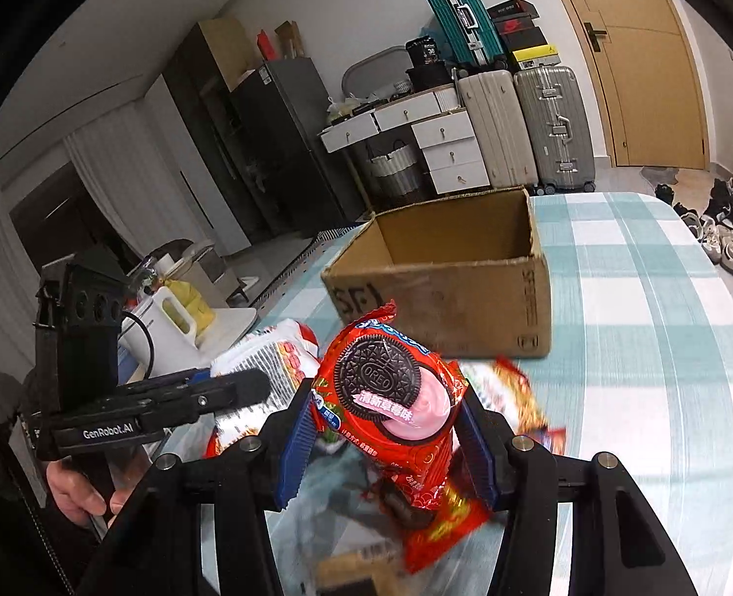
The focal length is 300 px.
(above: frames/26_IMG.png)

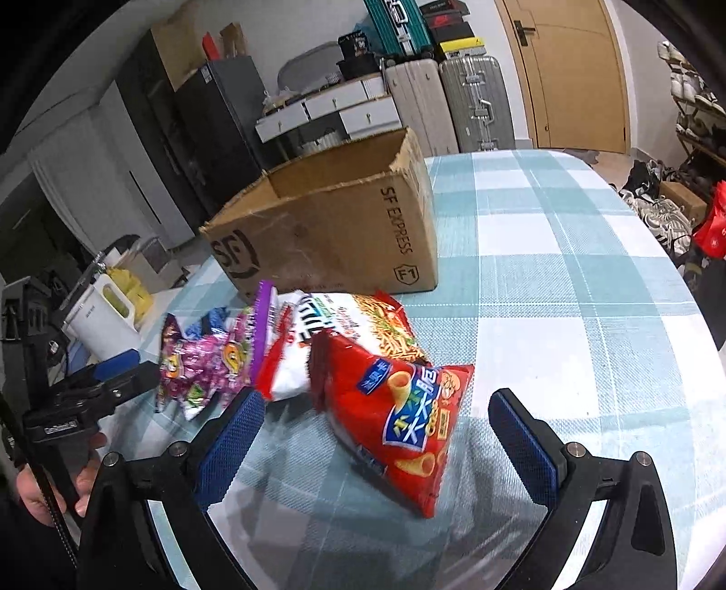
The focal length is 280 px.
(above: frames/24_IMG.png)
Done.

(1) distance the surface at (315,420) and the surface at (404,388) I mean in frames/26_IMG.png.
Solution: Around 3.5 cm
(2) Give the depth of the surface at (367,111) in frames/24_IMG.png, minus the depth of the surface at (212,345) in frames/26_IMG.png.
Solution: 57.8 cm
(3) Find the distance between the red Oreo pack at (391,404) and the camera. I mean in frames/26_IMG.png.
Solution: Around 10.1 cm
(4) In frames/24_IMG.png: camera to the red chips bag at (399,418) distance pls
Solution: Around 10.5 cm
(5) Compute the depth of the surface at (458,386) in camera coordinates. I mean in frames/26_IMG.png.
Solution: Around 10.2 cm
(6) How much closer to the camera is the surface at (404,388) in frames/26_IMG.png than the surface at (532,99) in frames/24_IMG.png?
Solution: 122.5 cm
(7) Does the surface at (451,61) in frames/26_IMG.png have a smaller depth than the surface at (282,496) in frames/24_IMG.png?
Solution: No
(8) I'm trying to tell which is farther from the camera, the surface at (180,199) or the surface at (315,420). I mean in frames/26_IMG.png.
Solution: The surface at (180,199)
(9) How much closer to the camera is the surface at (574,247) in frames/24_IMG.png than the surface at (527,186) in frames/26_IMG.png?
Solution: 127.4 cm
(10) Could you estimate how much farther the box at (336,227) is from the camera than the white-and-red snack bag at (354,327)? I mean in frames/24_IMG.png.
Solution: Around 3.5 cm
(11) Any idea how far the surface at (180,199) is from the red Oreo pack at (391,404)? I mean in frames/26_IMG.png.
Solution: Around 366.4 cm
